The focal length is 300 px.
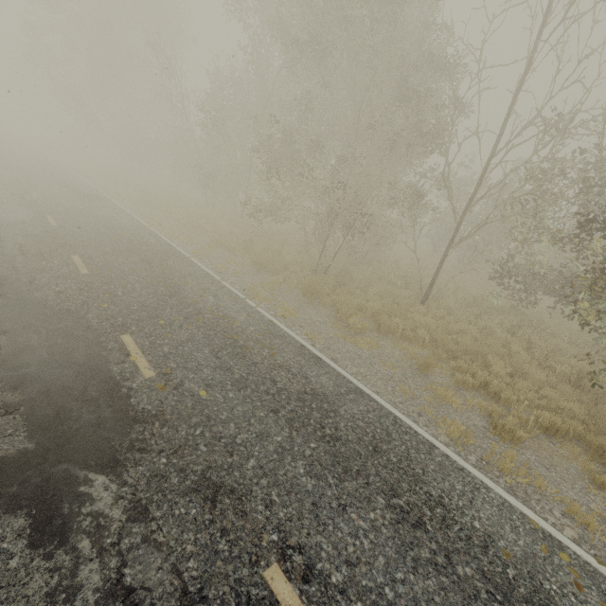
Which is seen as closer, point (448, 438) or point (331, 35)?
point (448, 438)

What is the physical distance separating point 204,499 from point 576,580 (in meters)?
4.73

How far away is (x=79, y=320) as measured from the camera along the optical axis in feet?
20.9

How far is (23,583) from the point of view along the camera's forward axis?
271 centimetres

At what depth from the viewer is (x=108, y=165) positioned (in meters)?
32.6

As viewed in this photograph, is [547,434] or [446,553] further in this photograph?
[547,434]

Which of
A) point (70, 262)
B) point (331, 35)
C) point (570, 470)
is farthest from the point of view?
point (331, 35)

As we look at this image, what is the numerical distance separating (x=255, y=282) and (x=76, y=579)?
868 cm

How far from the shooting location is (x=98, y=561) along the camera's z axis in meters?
2.94

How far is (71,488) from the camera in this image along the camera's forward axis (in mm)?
3473

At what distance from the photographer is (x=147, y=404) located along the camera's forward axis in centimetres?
475

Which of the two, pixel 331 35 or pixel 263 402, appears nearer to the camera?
pixel 263 402

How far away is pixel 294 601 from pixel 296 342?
5.07 m

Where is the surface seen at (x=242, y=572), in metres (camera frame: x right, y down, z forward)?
(-0.61, 2.75, 3.09)

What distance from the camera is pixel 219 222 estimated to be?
1856 cm

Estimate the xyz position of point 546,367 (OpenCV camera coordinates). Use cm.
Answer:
(768, 204, 954)

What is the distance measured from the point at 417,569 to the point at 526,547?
70.4 inches

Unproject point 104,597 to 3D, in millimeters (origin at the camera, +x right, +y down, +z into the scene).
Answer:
(-1782, 2650, 2723)

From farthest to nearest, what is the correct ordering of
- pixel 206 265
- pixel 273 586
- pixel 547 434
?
pixel 206 265 > pixel 547 434 > pixel 273 586

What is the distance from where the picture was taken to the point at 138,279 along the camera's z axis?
8734 millimetres

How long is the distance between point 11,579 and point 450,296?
15.2m

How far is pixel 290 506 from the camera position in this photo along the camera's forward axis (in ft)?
12.5

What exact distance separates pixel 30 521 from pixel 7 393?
2218 mm
